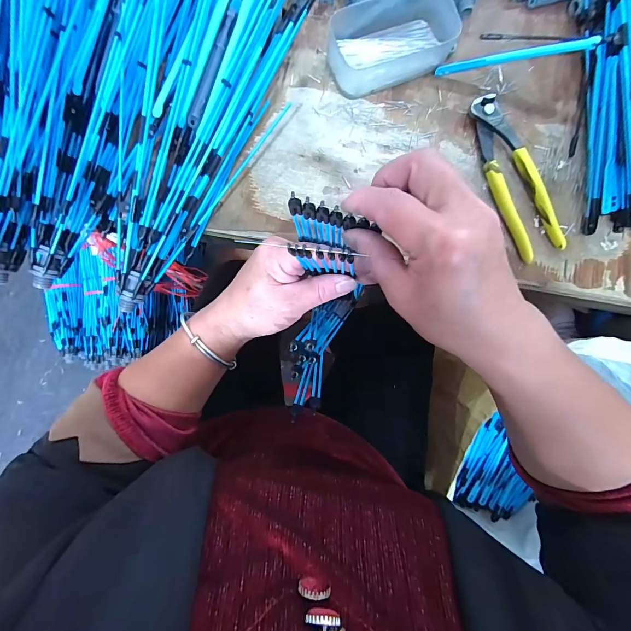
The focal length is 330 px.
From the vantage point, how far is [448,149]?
1.112ft

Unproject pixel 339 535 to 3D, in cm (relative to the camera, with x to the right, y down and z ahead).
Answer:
(1.4, 12.4, 18.8)

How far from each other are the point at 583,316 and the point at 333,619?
1024 millimetres

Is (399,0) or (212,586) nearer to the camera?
(212,586)

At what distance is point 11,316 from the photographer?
1.068m

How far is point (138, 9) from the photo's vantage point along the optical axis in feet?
0.900

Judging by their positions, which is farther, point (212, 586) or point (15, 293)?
point (15, 293)

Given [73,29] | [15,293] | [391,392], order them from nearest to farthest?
[73,29], [391,392], [15,293]

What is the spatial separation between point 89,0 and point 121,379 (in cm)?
29.3

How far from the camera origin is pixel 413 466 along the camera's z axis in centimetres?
45.1

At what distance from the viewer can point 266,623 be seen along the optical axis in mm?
139

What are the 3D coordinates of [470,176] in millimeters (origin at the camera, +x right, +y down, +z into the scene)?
(157, -141, 339)

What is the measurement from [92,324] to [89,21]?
63.7 centimetres

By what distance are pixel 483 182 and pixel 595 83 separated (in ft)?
0.487

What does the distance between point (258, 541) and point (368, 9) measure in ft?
1.462

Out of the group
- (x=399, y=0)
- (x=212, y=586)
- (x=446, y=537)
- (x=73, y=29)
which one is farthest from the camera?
(x=399, y=0)

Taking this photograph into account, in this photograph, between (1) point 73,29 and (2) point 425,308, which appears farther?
(1) point 73,29

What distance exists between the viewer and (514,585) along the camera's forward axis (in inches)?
7.08

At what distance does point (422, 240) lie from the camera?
15.6 cm

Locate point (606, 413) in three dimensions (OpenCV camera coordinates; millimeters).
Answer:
(187, 63, 215)

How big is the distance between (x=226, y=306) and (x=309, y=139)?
0.642 feet

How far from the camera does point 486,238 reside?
0.508ft

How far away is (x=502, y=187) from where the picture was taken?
0.324 m
